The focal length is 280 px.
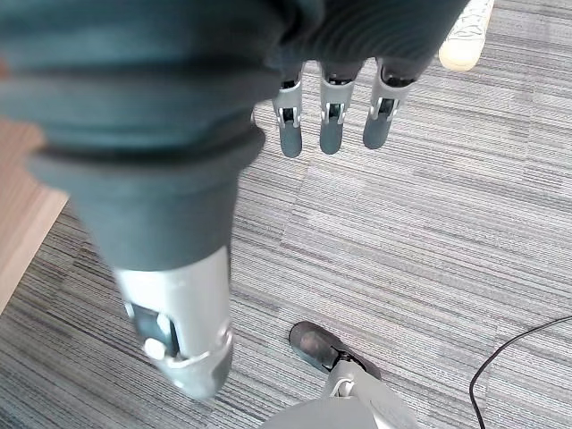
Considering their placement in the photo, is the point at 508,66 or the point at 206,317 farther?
the point at 508,66

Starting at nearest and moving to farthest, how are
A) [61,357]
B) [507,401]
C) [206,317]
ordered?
[206,317] < [507,401] < [61,357]

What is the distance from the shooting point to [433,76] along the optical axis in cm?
66.0

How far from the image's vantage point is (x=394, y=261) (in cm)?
55.2

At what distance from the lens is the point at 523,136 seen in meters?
0.586

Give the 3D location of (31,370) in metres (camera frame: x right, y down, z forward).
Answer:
(-0.488, 0.288, 0.573)

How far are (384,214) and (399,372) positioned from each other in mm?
294

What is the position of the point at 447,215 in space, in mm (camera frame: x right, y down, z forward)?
(347, -25, 564)

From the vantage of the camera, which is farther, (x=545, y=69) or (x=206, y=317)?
(x=545, y=69)

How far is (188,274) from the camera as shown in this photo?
0.205 ft

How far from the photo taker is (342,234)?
1.912 feet

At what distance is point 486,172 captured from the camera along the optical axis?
57.7 cm

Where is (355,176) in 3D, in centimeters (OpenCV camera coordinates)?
(18.1, -11.4, 61.8)

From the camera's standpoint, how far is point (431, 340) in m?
0.505

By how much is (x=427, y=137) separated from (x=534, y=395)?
1.669ft

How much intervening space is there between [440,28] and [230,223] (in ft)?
0.241

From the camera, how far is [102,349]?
0.568 m

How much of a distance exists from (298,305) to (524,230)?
0.451 meters

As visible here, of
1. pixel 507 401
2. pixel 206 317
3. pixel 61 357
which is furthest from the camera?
pixel 61 357

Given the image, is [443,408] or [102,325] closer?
[443,408]

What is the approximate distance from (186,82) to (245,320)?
0.551 metres

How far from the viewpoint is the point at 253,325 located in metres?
0.550

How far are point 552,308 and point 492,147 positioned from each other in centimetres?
32.4
